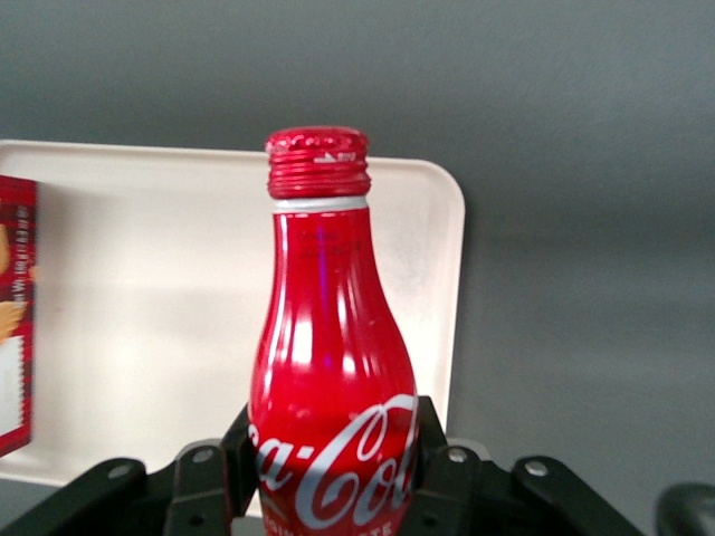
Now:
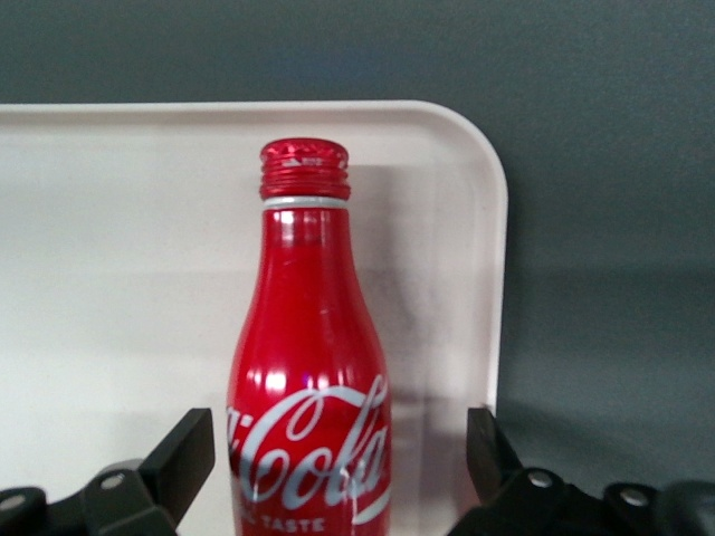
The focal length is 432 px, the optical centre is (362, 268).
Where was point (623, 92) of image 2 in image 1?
[525, 159]
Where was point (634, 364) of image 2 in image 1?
[526, 303]
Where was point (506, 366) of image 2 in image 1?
[459, 303]
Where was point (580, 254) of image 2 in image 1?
[500, 244]
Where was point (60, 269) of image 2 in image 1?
[208, 243]
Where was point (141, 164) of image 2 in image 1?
[259, 185]
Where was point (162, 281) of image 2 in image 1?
[269, 252]
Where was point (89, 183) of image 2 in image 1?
[228, 194]
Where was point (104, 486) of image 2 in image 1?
on the gripper
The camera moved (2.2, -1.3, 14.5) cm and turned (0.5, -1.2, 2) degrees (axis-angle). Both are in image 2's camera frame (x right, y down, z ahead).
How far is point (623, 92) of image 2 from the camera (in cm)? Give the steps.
Match in image 1: (525, 159)
Lens distortion: small
Without the rotation = (525, 159) rotated by (-0.5, 1.2, -2) degrees = (531, 156)
Parallax in x = 531 − 623 = -92 px
Pixels from centre = 531 − 362 = 169 px
Depth = (focal length × move right − pixels from centre × move ahead) ÷ parallax = (432 × 2.2 − 169 × 14.5) ÷ (-92) = (950.4 − 2450.5) ÷ (-92) = -1500.1 ÷ (-92) = 16.3 cm
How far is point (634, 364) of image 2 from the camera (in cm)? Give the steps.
Match in image 1: (526, 303)
Lens distortion: small
Without the rotation = (526, 303) rotated by (-0.5, 1.2, -2) degrees = (538, 301)
Parallax in x = 538 − 634 = -96 px
Pixels from centre = 538 − 362 = 176 px
Depth = (focal length × move right − pixels from centre × move ahead) ÷ parallax = (432 × 2.2 − 176 × 14.5) ÷ (-96) = (950.4 − 2552) ÷ (-96) = -1601.6 ÷ (-96) = 16.7 cm
